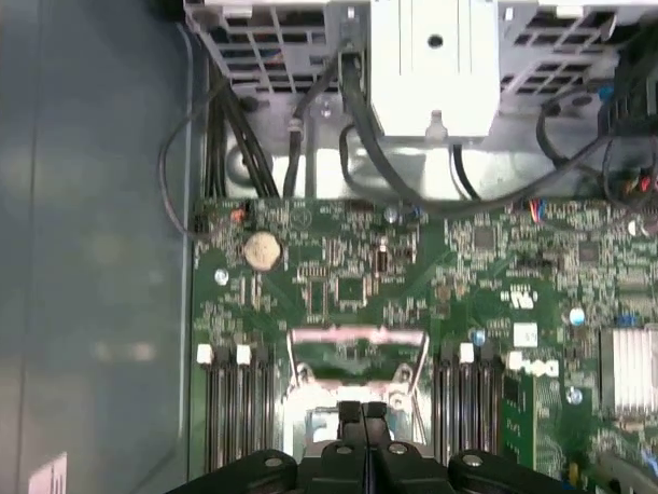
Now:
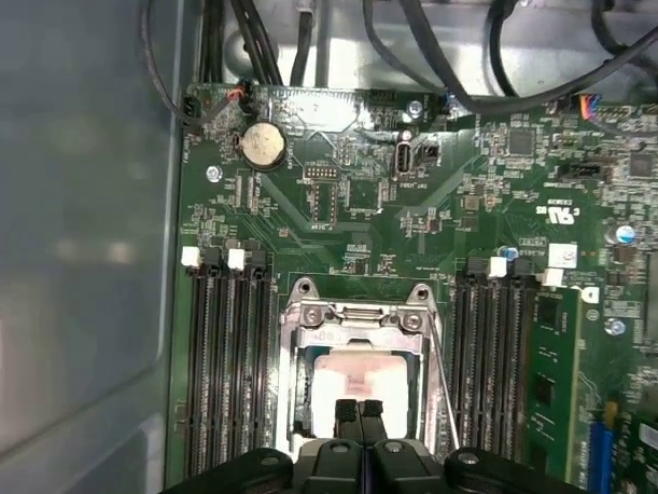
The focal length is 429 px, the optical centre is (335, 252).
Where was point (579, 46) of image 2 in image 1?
[531, 149]
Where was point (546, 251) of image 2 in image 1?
[511, 332]
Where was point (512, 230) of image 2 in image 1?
[480, 314]
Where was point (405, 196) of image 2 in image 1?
[386, 290]
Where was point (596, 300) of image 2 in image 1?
[556, 373]
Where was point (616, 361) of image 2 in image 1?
[578, 426]
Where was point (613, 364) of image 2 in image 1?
[575, 428]
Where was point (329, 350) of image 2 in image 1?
[326, 424]
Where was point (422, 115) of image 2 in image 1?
[397, 220]
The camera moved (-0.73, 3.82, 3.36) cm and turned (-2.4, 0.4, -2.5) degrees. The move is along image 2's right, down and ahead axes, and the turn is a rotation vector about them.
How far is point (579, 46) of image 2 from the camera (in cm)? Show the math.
Match in image 1: (531, 149)
Lens distortion: small
With the camera's turn undone = (531, 149) rotated by (2.4, -0.4, 2.5) degrees = (534, 139)
Shift in y = 139 - 46 = 93 px
Pixels from centre = 139 - 252 = -113 px
Depth = (focal length × move down - pixels from centre × move ahead) / shift = (429 × 3.82 - (-113) × 3.36) / 93 = (1638.78 - (-379.68)) / 93 = 2018.46 / 93 = 21.7 cm
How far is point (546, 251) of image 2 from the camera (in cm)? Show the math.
Match in image 1: (511, 332)
Lens distortion: small
With the camera's turn undone = (511, 332) rotated by (2.4, -0.4, 2.5) degrees = (503, 321)
Shift in y = 321 - 251 = 70 px
Pixels from centre = 321 - 252 = 69 px
Depth = (focal length × move down - pixels from centre × move ahead) / shift = (429 × 3.82 - 69 × 3.36) / 70 = (1638.78 - 231.84) / 70 = 1406.94 / 70 = 20.1 cm
